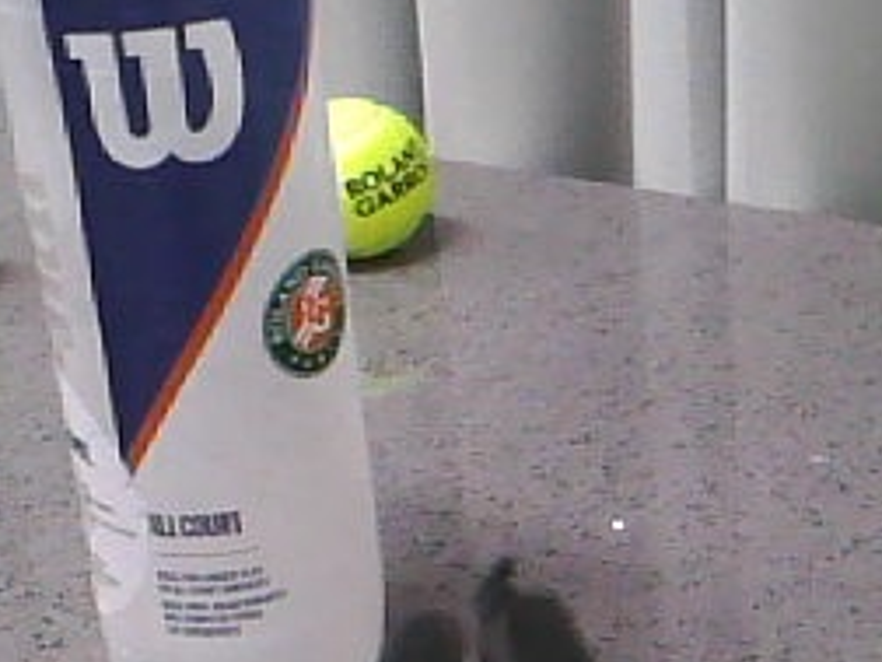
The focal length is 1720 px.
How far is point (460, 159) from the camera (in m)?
0.83
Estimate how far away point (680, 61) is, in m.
0.74
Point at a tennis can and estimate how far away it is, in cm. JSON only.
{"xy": [155, 12], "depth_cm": 34.5}
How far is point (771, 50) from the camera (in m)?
0.71
